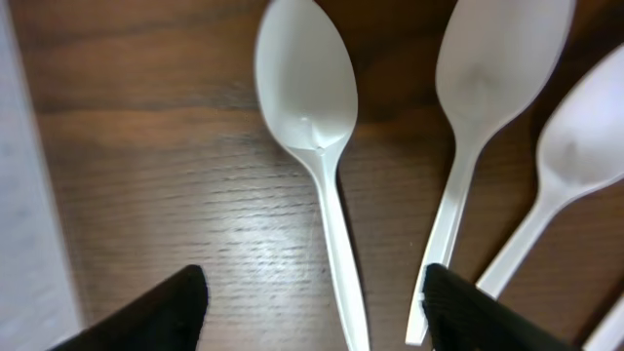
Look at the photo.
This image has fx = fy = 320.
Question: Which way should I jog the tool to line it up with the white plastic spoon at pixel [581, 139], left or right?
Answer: Right.

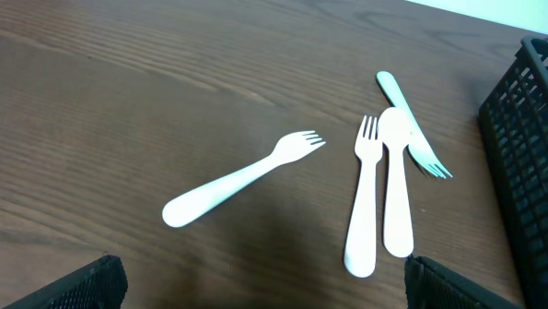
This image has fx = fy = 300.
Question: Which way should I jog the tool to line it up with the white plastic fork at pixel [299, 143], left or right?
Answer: Right.

